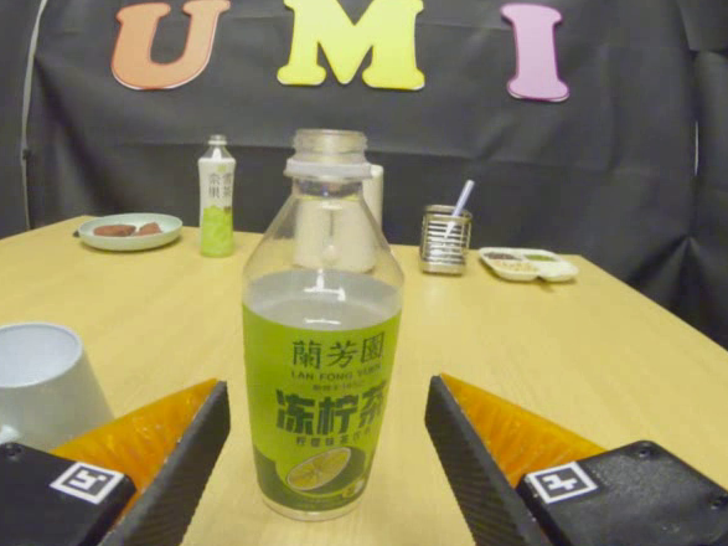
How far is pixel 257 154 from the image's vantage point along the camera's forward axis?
2.719 feet

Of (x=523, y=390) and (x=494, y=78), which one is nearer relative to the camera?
(x=523, y=390)

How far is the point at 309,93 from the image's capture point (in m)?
0.799

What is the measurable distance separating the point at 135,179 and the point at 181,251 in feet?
1.439

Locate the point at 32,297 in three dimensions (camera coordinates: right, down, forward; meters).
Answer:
(-0.391, 0.051, 0.354)

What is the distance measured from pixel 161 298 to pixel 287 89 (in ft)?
2.084

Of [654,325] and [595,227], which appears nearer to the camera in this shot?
[654,325]

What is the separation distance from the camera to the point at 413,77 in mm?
784

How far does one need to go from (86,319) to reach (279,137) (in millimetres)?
650

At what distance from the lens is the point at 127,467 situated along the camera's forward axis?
80 millimetres

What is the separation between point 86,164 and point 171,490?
1.105 meters

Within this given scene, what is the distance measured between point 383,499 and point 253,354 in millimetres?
132

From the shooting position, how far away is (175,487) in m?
0.081

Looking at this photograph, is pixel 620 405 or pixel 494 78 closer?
pixel 620 405

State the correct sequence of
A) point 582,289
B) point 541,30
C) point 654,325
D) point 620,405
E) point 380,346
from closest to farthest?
point 380,346
point 620,405
point 654,325
point 582,289
point 541,30

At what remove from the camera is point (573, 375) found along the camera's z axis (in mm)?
305

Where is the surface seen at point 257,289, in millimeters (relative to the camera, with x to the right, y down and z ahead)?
(-36, 7, 132)

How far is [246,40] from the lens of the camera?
2.479ft

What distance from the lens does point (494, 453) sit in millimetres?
98

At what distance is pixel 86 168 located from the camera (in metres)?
0.849

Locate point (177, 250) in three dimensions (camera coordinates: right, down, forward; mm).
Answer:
(-304, -37, 606)

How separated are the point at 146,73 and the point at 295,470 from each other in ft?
3.421

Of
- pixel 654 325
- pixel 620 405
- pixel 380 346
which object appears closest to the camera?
pixel 380 346
